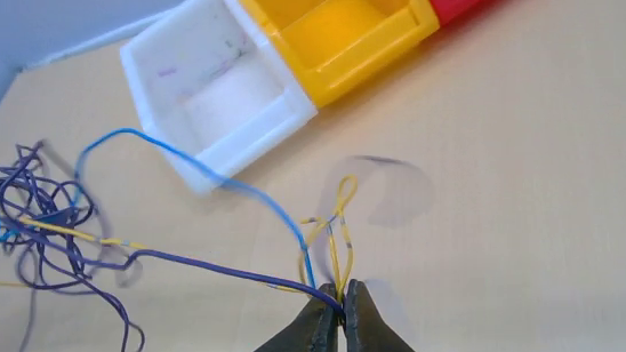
1. The yellow bin near (x=340, y=18) stays where it is. Does the white bin near (x=216, y=93) need to be moved left or right to reach it?
right
2. I'm curious, is the white bin near (x=216, y=93) narrower than 20 centimetres? Return a boolean.
true
3. Using the yellow bin near (x=340, y=18) as the origin, is the white bin near (x=216, y=93) up or down along the image's vertical axis?
down
